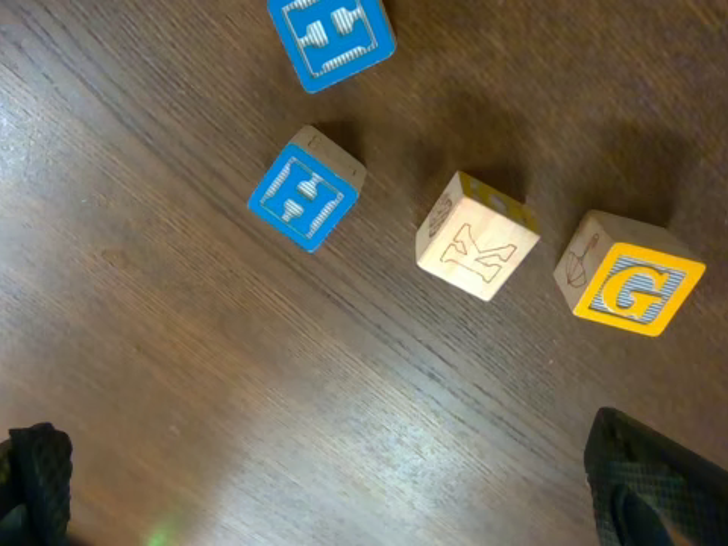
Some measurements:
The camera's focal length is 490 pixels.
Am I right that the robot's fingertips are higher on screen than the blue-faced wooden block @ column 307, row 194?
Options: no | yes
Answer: no
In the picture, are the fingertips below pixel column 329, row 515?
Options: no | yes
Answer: no
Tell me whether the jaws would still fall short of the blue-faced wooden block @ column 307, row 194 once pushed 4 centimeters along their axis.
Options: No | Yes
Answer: Yes
